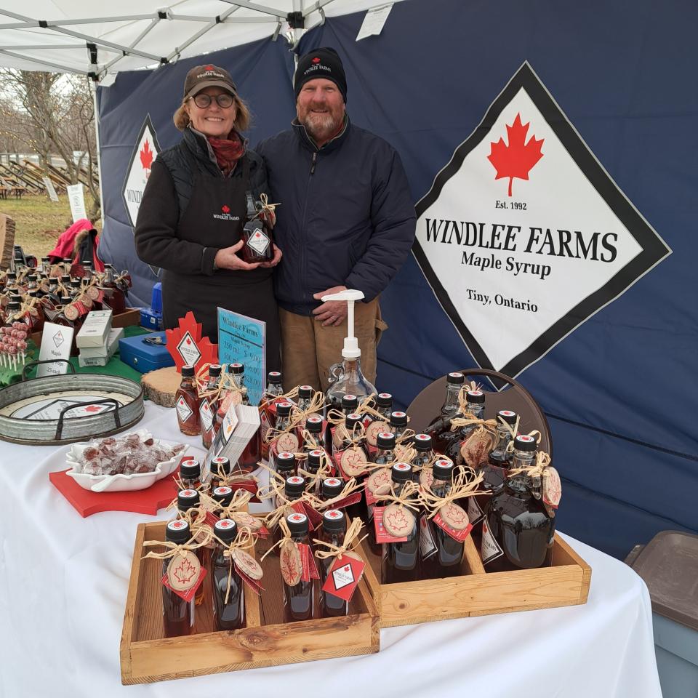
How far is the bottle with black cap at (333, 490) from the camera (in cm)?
82.1
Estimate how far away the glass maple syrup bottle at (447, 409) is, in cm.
117.9
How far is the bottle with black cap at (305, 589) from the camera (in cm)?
79.2
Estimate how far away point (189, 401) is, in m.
1.383
